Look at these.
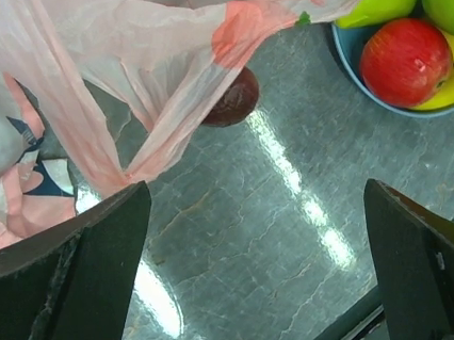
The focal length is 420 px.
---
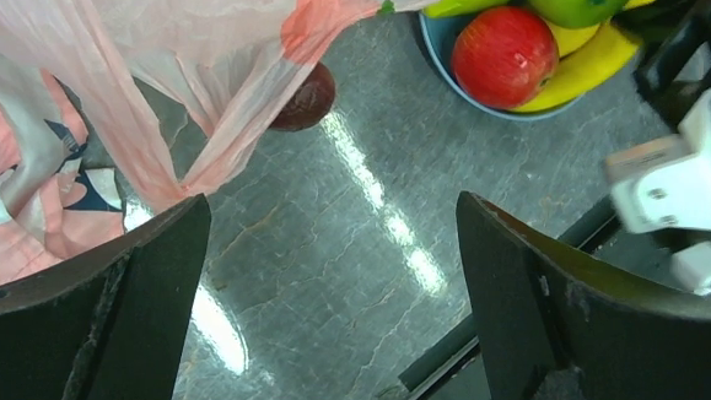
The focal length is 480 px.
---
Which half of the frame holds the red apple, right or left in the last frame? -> Right
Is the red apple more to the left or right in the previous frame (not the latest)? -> Right
